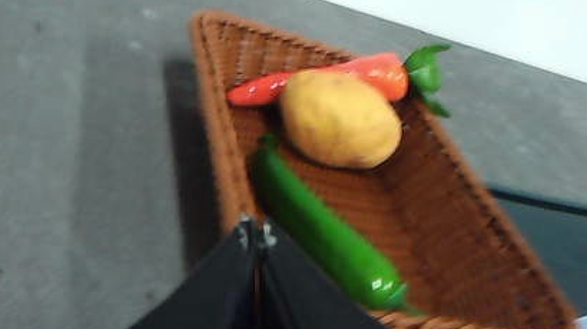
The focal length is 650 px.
What's the hand-relative offset to the wicker basket at (504, 315) (mm)? Answer in JSON. Use signs: + is right and up and forward.
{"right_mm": 141, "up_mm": -169, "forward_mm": 193}
